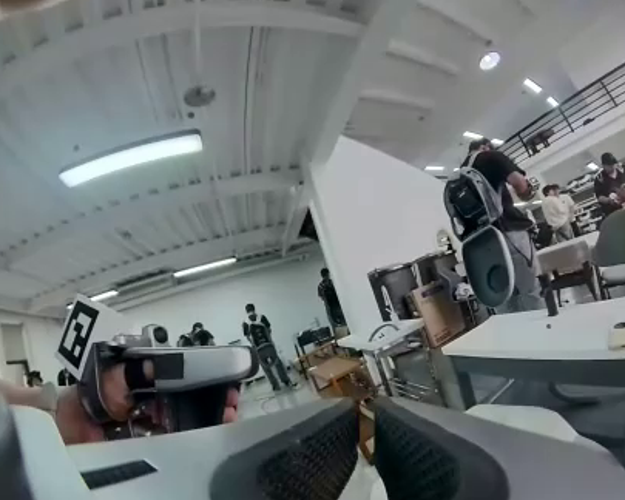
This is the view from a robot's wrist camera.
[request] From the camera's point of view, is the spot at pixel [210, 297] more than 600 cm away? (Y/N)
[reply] N
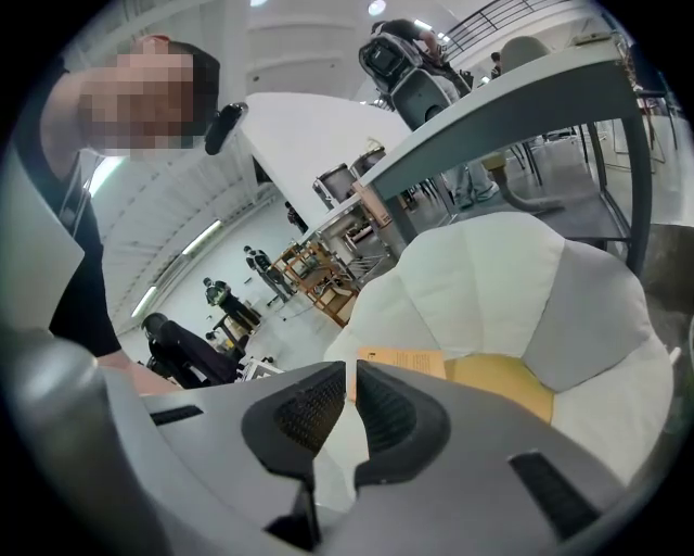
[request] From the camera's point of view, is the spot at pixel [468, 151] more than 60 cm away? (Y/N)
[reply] N
